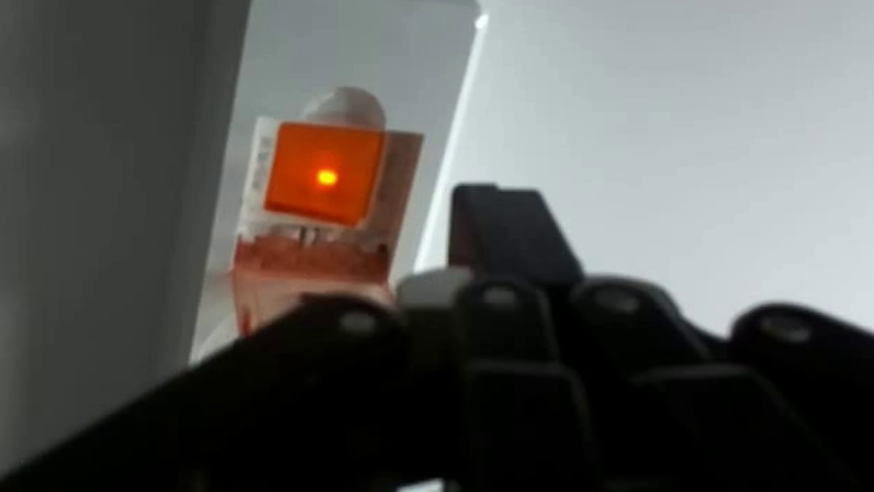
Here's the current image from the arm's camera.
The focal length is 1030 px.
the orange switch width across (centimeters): 2.1
